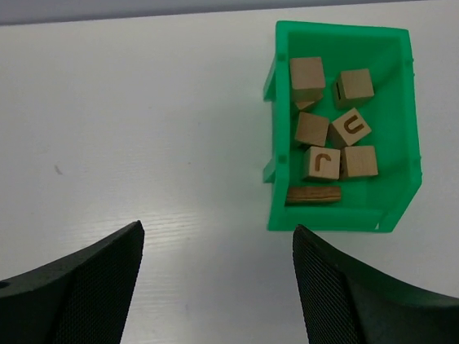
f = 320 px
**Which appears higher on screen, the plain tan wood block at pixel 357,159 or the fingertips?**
The plain tan wood block at pixel 357,159.

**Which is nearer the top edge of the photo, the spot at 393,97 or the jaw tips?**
The spot at 393,97.

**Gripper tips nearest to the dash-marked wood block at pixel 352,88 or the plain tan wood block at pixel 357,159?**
The plain tan wood block.

